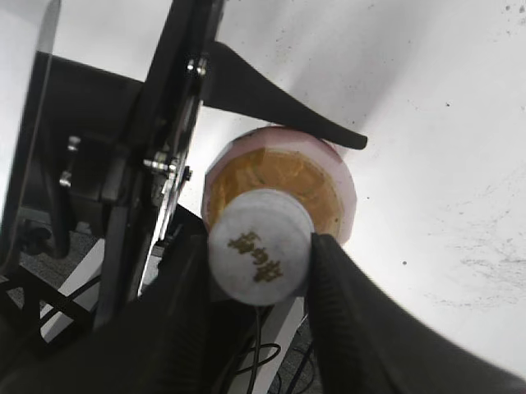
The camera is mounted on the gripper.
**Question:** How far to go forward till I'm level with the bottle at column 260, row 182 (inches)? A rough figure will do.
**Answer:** The bottle at column 260, row 182: 1 inch.

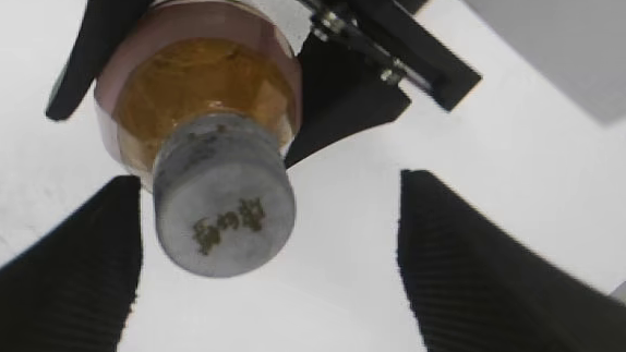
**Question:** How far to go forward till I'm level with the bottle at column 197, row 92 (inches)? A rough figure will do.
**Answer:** The bottle at column 197, row 92: 1 inch.

